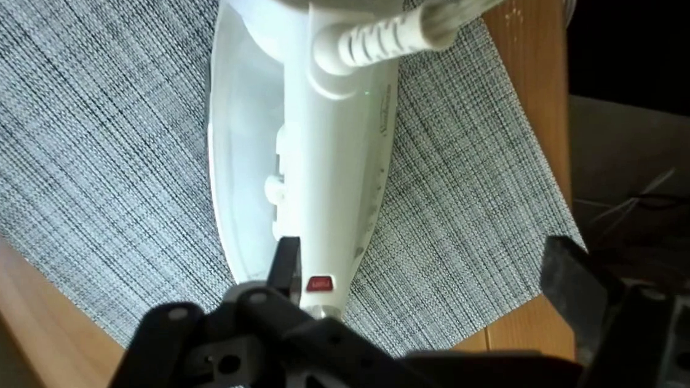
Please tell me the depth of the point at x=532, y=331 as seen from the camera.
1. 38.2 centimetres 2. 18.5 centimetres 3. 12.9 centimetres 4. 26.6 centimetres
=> 1.
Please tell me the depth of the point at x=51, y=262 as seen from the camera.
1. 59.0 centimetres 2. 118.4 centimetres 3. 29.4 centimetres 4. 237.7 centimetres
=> 3.
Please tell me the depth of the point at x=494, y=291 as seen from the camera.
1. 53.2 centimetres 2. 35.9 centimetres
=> 2.
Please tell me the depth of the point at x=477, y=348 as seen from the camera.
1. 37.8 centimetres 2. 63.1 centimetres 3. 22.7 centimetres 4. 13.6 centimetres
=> 1.
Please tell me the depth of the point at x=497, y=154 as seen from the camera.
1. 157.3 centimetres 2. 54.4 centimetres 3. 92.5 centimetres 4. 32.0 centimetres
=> 4.
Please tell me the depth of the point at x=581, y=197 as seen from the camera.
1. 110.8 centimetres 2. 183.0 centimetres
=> 1.
